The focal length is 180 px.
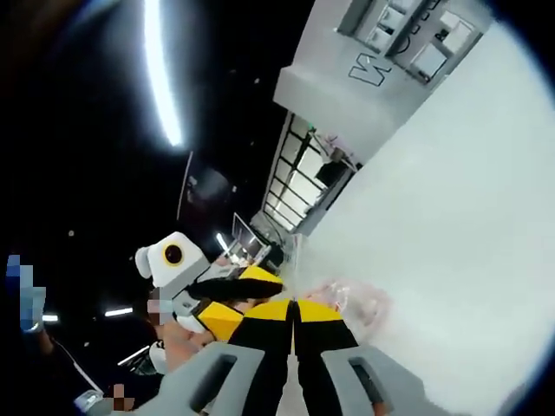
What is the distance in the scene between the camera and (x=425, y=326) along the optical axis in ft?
0.267

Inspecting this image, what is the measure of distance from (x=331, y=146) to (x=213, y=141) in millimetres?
1852

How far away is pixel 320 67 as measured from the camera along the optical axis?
186.5cm

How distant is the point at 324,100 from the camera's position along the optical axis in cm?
221.5

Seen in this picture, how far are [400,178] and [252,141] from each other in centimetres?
344.8

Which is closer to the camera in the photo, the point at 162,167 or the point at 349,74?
the point at 349,74

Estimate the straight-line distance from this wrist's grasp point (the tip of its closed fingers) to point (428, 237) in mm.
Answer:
138

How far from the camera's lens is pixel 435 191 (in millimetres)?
180

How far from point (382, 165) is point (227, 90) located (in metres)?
2.401

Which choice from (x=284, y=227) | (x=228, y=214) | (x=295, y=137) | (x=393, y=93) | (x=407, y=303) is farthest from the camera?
(x=284, y=227)

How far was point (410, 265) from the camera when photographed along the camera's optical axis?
14.7 centimetres

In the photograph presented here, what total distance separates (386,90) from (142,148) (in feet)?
10.228

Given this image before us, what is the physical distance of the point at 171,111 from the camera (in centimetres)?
135.9

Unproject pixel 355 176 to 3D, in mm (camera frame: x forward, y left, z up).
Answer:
(1175, -463, 270)

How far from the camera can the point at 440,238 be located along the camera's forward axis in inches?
4.99

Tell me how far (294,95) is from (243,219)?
2.456 meters

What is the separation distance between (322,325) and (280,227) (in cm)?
574.7

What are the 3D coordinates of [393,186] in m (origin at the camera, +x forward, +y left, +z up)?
(0.354, -0.232, 0.064)

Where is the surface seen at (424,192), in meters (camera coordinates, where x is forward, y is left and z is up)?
(0.209, -0.195, 0.033)

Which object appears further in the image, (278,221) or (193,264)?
(278,221)

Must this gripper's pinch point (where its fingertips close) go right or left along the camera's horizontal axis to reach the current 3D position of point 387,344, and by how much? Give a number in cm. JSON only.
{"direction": "right", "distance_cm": 6.4}

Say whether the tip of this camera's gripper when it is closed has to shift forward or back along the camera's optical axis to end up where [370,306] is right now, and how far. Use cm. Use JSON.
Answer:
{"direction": "forward", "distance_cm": 3.0}

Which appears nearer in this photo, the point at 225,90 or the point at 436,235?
the point at 436,235

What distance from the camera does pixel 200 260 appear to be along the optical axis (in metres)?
0.210

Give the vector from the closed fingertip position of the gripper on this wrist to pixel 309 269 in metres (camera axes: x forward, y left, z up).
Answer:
(0.368, -0.048, -0.096)

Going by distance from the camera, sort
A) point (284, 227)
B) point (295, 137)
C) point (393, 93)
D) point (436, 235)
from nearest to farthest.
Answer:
point (436, 235) < point (393, 93) < point (295, 137) < point (284, 227)

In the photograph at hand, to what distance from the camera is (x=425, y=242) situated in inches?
5.80
